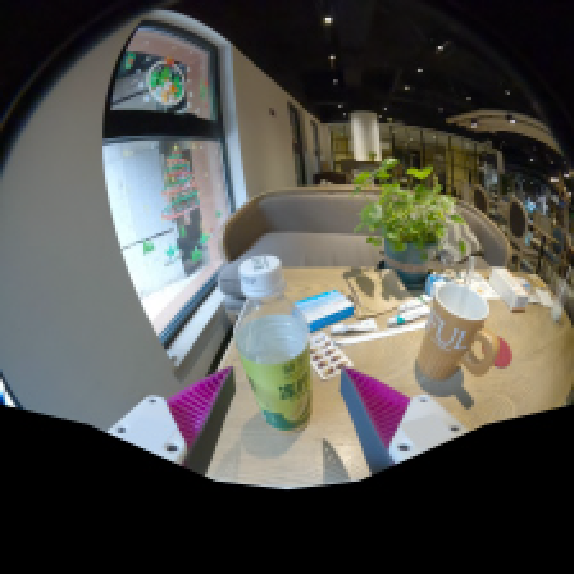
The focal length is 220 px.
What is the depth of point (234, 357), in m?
0.36
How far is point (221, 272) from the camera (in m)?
1.12
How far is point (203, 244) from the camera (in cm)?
137.7
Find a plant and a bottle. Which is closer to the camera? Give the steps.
Plant: pixel (418, 216), depth: about 39.7 cm
Bottle: pixel (272, 336), depth: about 15.7 cm
Comparison: 15.7 < 39.7
Closer to the camera: bottle
